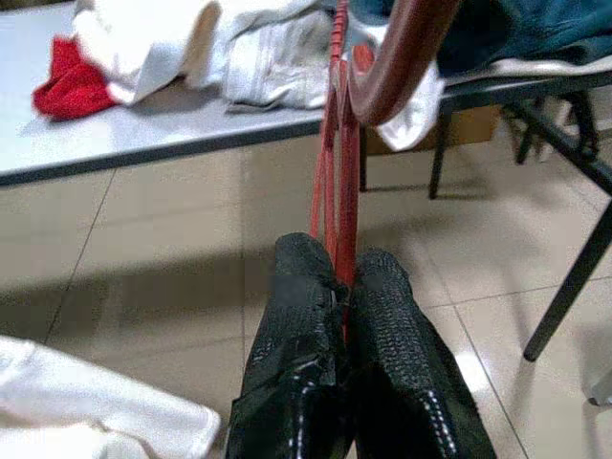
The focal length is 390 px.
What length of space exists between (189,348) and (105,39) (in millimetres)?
795

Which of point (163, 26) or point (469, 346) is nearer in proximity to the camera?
point (163, 26)

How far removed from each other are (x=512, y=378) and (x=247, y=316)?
63.9 centimetres

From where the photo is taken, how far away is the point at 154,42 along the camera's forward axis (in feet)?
1.014

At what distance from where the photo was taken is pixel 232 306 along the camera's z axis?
1.044 metres

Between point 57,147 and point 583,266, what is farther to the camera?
point 583,266

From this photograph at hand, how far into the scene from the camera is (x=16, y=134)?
0.363 m

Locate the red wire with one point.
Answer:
(338, 173)

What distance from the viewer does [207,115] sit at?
32.7cm

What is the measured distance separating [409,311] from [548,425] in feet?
3.049

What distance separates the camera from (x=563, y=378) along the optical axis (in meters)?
0.826

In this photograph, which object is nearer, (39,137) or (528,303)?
(39,137)

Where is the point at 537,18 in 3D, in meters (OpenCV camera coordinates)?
(0.179, -0.162, 0.292)

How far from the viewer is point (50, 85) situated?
0.368 meters

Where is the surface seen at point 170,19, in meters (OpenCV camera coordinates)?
(-0.108, -0.169, 0.308)

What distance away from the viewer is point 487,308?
3.124 feet

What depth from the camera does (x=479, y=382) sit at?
84.3cm

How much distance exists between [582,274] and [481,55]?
0.542 metres
